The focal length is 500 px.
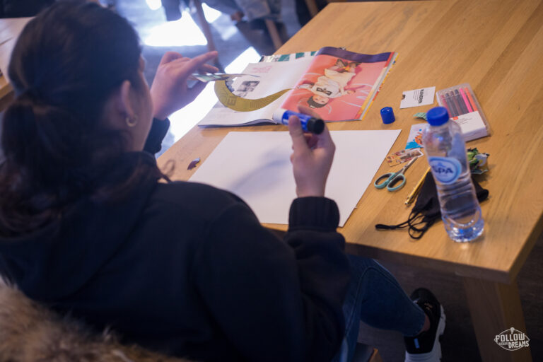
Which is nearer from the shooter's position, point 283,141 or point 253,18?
point 283,141

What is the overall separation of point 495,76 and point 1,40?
2159 millimetres

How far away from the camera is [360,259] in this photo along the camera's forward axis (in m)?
1.07

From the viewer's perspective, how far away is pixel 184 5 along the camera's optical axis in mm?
3066

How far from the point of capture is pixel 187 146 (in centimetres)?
133

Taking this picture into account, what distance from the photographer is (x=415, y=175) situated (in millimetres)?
953

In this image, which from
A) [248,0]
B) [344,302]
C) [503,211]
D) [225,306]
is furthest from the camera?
[248,0]

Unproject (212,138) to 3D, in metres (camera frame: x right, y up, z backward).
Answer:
(-0.16, 0.11, -1.33)

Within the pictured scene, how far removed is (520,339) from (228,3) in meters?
2.54

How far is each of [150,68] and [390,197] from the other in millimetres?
3035

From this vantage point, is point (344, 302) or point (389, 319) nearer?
point (344, 302)

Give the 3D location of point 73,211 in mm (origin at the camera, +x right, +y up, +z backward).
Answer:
(-266, -41, -677)

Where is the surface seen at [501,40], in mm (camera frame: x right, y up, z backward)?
(561, 342, -1229)

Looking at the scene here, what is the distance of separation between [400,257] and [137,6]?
15.2 ft

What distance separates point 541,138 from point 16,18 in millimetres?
2807

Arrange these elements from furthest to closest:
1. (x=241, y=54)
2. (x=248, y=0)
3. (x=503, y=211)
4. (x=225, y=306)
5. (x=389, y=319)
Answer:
(x=241, y=54) > (x=248, y=0) > (x=389, y=319) > (x=503, y=211) > (x=225, y=306)

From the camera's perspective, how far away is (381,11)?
161 centimetres

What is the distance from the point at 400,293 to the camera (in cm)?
116

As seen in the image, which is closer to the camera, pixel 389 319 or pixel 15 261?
pixel 15 261

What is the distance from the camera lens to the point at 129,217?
0.69 m

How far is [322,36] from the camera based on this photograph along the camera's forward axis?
1598 mm

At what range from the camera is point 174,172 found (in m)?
1.24

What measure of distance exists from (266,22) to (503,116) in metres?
2.22
